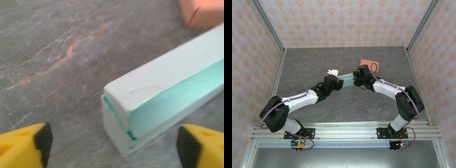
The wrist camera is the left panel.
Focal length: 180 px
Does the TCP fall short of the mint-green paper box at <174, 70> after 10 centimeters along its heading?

No.

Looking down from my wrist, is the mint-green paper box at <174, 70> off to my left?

No.

